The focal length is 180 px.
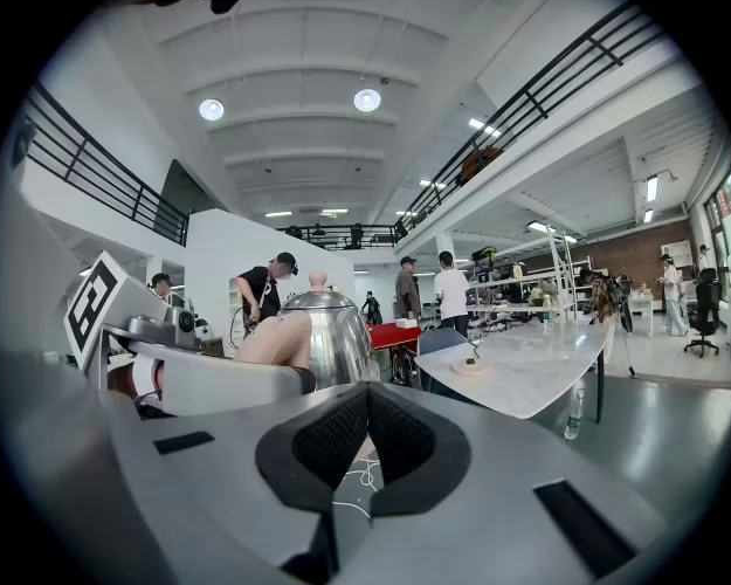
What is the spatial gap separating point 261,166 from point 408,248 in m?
5.914

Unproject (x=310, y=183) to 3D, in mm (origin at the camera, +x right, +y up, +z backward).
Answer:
(-2223, 4439, -6336)

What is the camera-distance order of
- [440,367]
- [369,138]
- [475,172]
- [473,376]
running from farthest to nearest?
1. [369,138]
2. [475,172]
3. [440,367]
4. [473,376]

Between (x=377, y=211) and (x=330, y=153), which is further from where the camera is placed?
(x=377, y=211)

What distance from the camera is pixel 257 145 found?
13.447 feet

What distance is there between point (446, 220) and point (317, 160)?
505.1 centimetres

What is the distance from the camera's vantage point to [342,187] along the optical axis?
22.444ft

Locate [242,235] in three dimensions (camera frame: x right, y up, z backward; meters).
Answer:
(-2.278, 1.060, -2.817)

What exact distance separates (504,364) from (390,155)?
6.689 meters

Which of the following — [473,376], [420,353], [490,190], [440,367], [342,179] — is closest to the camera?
[473,376]

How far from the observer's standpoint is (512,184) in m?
1.724

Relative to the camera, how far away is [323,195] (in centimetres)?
726.3

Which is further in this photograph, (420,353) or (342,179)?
(342,179)

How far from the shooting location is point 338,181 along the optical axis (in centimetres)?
649.6

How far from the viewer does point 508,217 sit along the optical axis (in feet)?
10.225

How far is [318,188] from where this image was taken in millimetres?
6763

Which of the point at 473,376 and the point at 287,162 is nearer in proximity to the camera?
the point at 473,376

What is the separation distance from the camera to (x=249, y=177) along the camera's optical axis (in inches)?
209.14

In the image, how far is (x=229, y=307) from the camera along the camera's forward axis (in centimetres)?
255.1

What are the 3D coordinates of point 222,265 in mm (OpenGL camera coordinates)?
(-2470, 483, -2557)

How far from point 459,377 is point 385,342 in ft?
4.079

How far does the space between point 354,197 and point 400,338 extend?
7588 mm

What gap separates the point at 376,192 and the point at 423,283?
14.188 ft
